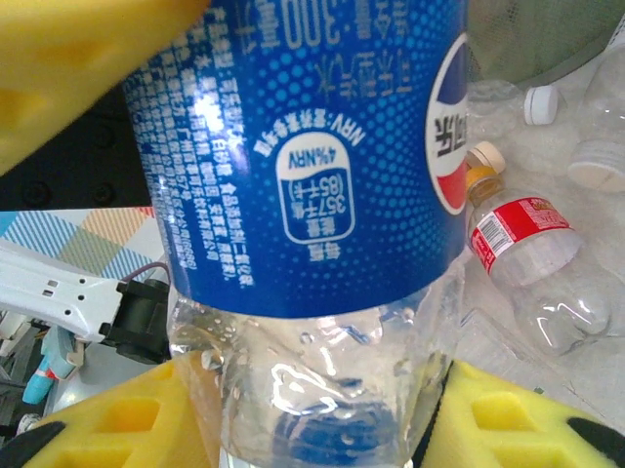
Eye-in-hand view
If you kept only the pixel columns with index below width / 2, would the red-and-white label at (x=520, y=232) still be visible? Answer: No
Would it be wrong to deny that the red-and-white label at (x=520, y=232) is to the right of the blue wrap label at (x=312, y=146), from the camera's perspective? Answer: Yes
